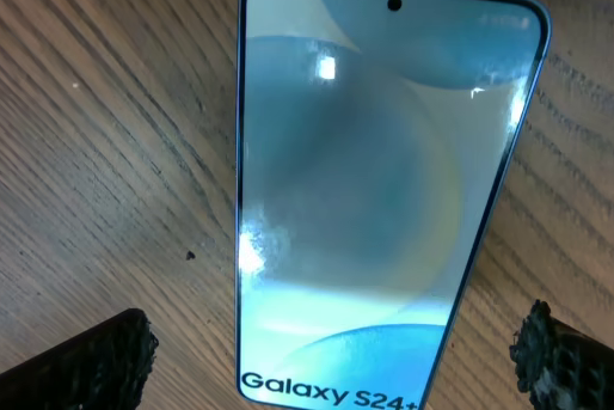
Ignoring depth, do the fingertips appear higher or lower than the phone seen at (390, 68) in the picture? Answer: lower
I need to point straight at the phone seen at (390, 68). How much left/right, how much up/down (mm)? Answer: 13 millimetres right; 58 millimetres up
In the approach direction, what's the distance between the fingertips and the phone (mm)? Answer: 29 millimetres
